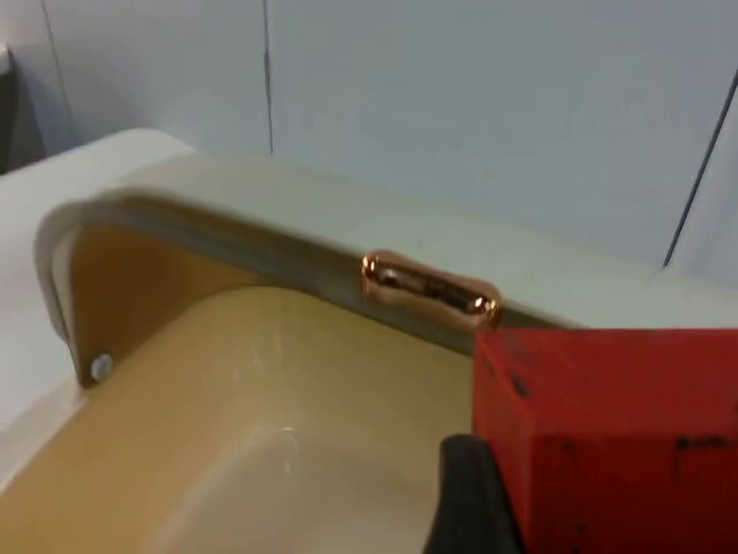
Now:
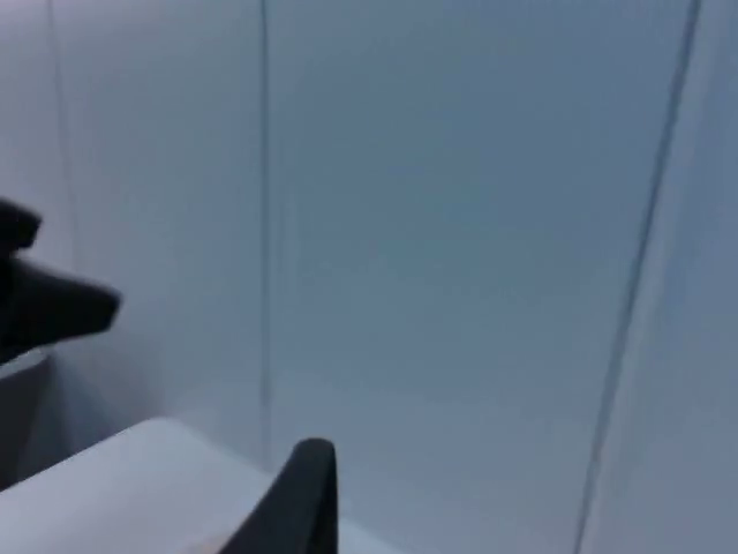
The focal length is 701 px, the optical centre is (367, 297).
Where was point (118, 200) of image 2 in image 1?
out of view
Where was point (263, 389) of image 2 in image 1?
[249, 86]
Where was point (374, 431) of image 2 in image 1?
[389, 130]
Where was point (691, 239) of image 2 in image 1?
out of view
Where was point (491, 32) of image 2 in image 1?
out of view
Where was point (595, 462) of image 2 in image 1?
[692, 145]
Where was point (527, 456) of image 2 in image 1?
[594, 146]
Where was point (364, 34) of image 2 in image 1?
out of view
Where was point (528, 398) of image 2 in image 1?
[610, 60]
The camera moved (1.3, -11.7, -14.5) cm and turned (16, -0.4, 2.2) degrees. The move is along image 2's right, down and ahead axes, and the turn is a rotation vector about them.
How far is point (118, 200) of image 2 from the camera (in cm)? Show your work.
Match in image 1: out of view, so can't triangulate
Depth by eye ≈ 94.6 cm
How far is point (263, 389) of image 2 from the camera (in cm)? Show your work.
Match in image 1: (249, 86)
Lens distortion: small
Corrected for the turn = (249, 86) rotated by (-16, 0.4, -2.2) degrees = (255, 292)
Shift in y = 292 - 389 = -97 px
Pixels from centre = 292 - 297 = -5 px
Depth = (focal length · move down - pixels from centre · move ahead) / shift = (701 · (-11.7) - (-5) · (-14.5)) / (-97) = (-8201.7 - 72.5) / (-97) = -8274.2 / (-97) = 85.3 cm
